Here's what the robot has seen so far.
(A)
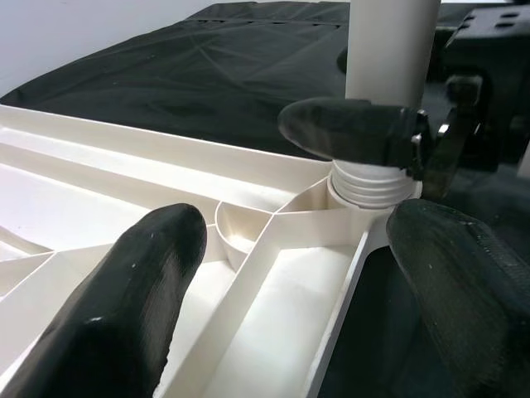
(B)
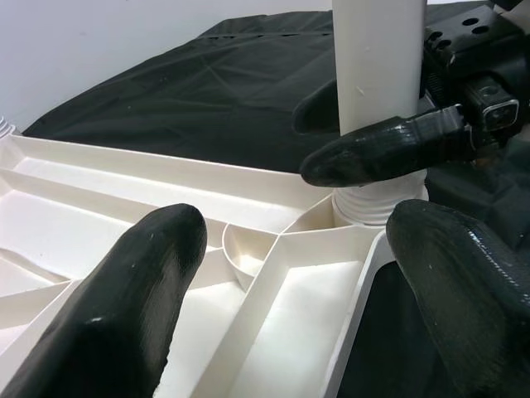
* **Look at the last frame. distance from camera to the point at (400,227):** 9.0 cm.
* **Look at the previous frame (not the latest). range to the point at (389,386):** 14.7 cm.
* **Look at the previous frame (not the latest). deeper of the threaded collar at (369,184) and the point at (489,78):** The threaded collar at (369,184).
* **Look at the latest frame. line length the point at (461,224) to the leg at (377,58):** 9.6 cm.
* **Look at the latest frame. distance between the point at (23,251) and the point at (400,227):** 32.2 cm.
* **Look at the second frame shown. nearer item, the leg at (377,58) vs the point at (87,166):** The leg at (377,58).
